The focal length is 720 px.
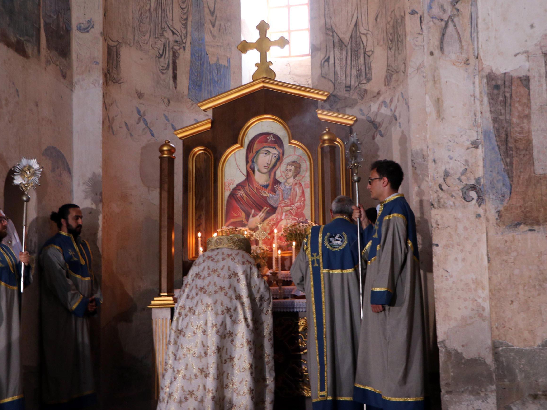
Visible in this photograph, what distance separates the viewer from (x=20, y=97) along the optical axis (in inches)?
305

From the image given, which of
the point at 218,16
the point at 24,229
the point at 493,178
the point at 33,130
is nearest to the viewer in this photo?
the point at 493,178

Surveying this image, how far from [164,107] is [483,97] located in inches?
217

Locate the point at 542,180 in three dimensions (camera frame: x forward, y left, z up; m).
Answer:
(5.19, -1.92, 0.17)

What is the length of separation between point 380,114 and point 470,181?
4179 millimetres

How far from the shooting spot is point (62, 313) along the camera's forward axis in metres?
7.40

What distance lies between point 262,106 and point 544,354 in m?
4.67

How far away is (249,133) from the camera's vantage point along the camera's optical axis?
28.3 ft

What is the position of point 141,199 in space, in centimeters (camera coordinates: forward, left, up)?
(956, 176, 7)

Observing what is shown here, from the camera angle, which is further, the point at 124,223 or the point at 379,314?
the point at 124,223

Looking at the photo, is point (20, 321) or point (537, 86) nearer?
point (537, 86)

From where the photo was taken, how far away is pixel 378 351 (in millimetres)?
5423

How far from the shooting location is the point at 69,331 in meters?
7.37

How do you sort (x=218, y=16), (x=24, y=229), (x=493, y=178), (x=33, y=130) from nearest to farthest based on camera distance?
(x=493, y=178) < (x=24, y=229) < (x=33, y=130) < (x=218, y=16)

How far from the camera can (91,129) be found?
352 inches

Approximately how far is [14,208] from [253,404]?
3651 mm

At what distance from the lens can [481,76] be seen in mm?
5361

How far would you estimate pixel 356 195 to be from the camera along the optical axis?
6078 millimetres

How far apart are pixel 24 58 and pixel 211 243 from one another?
10.9 ft

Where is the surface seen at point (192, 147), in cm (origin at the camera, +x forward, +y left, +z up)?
(865, 98, 69)

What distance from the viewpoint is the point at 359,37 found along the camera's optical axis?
390 inches

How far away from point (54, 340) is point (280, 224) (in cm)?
279

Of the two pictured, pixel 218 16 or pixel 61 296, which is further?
pixel 218 16
